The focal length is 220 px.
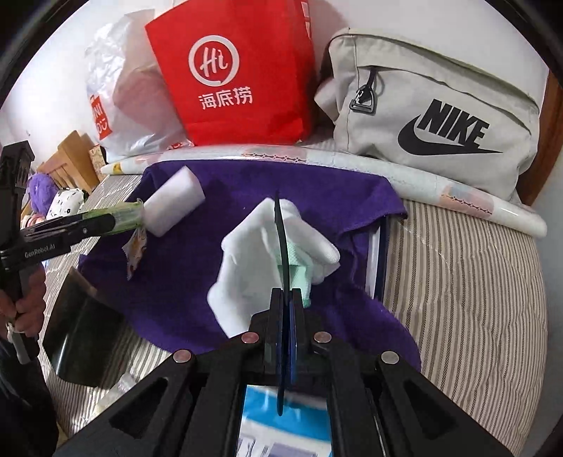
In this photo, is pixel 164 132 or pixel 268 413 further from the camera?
pixel 164 132

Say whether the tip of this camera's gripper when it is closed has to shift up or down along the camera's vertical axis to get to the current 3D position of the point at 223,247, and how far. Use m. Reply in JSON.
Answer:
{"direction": "up", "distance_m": 0.031}

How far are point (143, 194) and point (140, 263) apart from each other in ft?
0.370

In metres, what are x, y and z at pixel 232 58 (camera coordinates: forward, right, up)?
(0.207, -0.071, 0.239)

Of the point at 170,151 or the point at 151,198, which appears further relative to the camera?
the point at 170,151

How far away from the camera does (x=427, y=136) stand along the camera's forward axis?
0.186m

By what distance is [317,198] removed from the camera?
230 millimetres

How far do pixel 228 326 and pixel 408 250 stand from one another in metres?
0.181

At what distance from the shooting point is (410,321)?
0.158 metres

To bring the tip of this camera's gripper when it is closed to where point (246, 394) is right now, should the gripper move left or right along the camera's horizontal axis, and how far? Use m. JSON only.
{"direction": "left", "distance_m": 0.022}

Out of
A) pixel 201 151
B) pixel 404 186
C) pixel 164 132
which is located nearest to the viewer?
pixel 404 186

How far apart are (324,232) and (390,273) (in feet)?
0.253

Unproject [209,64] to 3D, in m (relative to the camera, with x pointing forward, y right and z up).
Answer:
(0.218, -0.108, 0.246)

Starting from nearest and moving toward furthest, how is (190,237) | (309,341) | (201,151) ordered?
(309,341), (190,237), (201,151)

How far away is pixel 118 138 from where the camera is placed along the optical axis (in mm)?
294

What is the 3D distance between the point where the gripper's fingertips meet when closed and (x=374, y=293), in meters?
0.074

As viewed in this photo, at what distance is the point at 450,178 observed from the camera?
19.8 centimetres

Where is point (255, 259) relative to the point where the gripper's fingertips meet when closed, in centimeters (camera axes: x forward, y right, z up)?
(0.9, -2.1, 2.3)

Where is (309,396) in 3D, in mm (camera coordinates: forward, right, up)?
(92, 12, -83)

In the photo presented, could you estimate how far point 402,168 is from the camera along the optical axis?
211 millimetres

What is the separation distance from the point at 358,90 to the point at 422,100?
3.05 inches

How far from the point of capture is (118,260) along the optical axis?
220 mm

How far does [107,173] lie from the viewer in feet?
1.233

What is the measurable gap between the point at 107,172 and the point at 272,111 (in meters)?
0.427

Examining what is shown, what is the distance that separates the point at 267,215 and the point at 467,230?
239 millimetres

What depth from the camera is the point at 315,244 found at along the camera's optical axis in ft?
0.487
